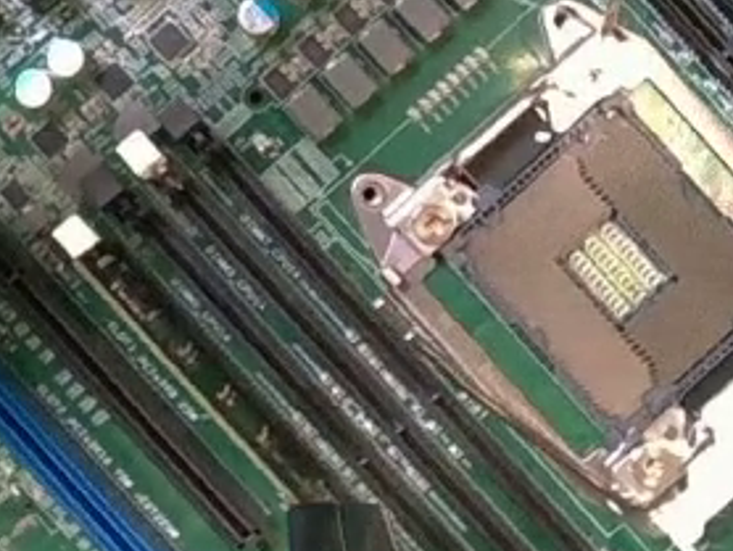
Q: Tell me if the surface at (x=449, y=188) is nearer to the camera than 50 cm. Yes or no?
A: yes
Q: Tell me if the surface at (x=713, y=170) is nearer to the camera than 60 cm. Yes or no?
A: yes
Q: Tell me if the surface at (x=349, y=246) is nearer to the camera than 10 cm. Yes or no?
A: no
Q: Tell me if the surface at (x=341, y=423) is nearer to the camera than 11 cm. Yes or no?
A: no
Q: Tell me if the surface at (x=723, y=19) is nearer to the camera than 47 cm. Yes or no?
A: yes
